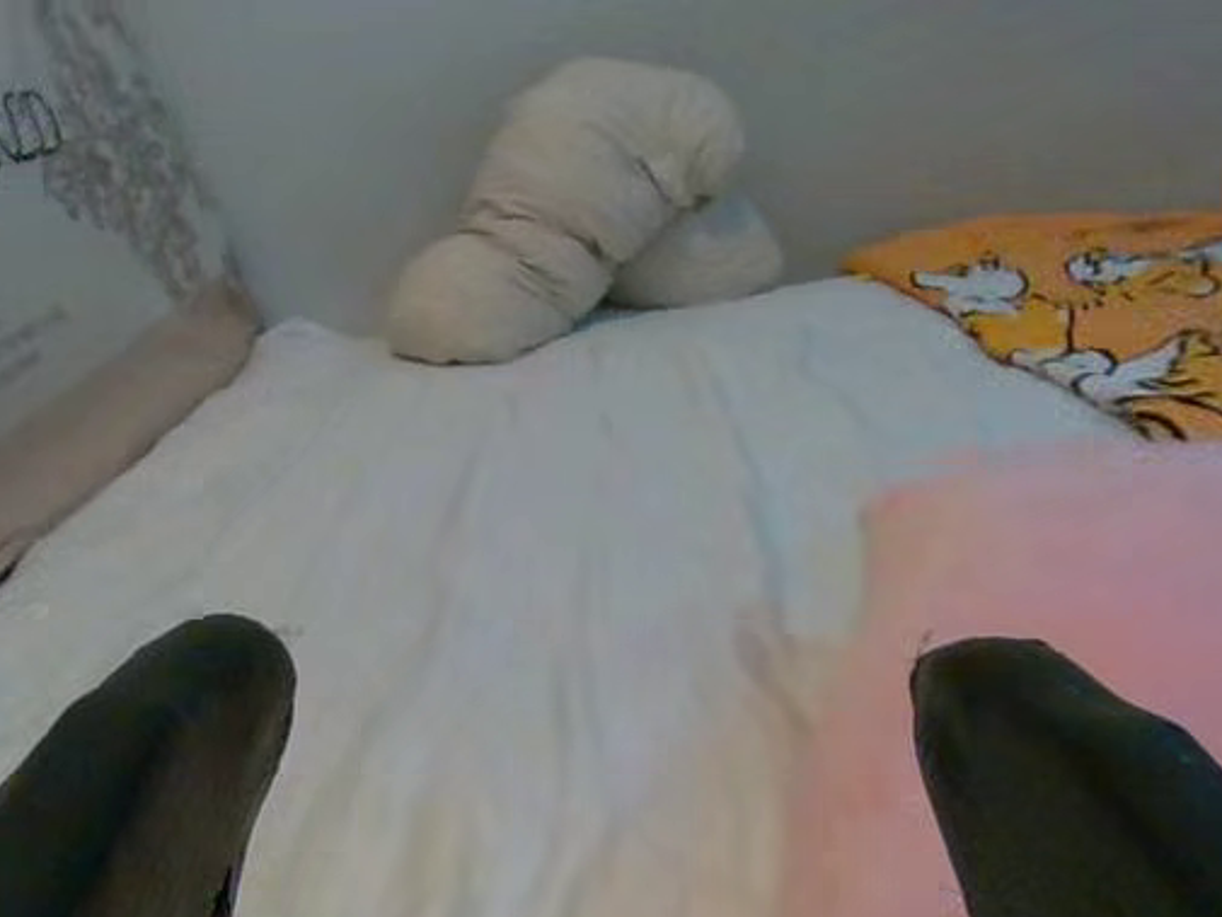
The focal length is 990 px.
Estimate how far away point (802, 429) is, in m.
0.73
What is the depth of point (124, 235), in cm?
98.5
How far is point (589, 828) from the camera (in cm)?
39.0
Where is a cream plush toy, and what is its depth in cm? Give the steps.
Pixel: (574, 204)
Endpoints: (527, 88), (588, 312)
Apparent span = sqrt((588 - 527)**2 + (312 - 88)**2) = 232 px
True span ~ 23.8 cm
Depth = focal length * true span / apparent span = 990 * 23.8 / 232 = 101.6 cm
